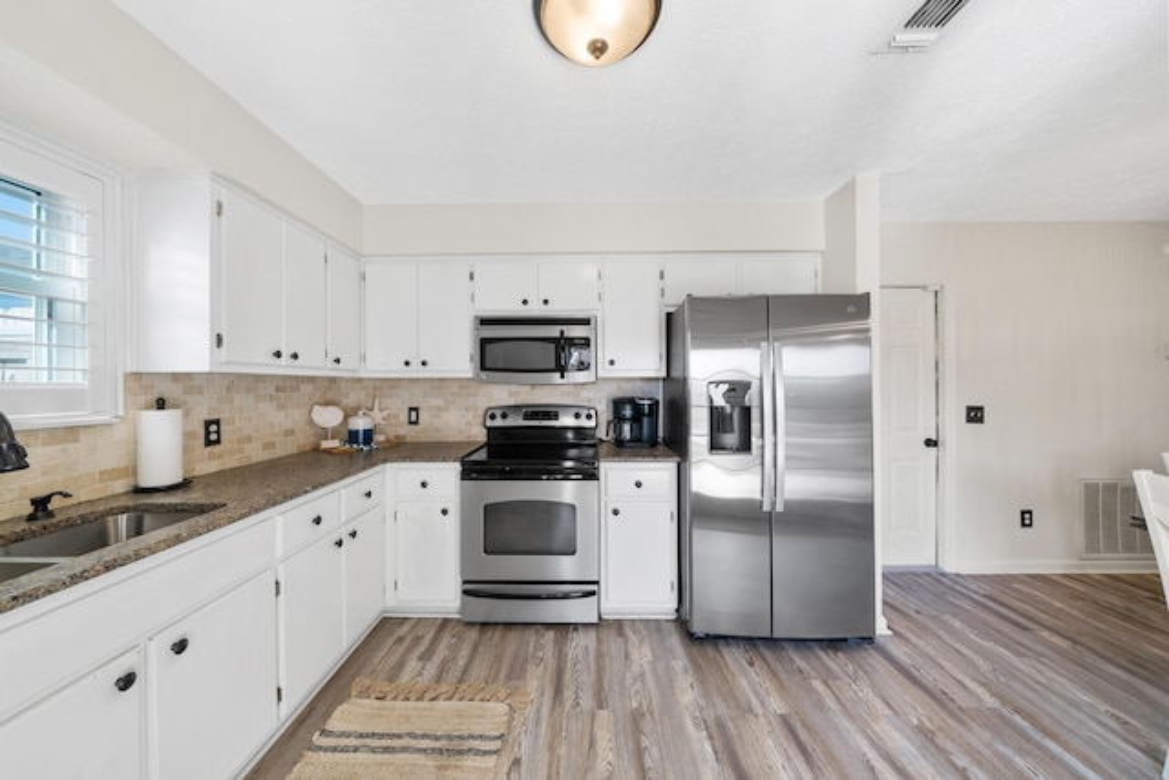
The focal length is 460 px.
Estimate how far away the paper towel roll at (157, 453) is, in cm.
175.0
